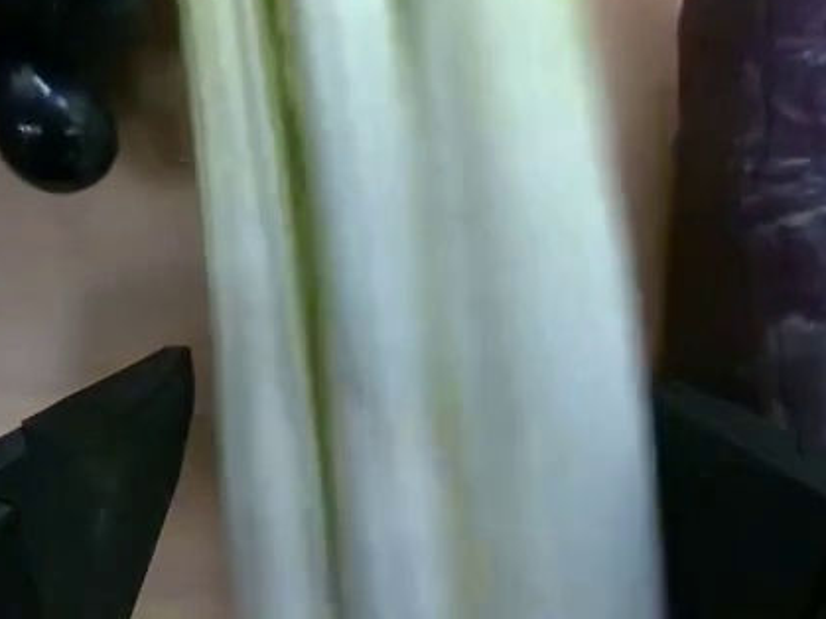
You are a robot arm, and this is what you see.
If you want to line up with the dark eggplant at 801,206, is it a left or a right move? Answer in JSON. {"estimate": "right"}
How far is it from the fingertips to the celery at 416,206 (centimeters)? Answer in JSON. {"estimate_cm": 3.6}
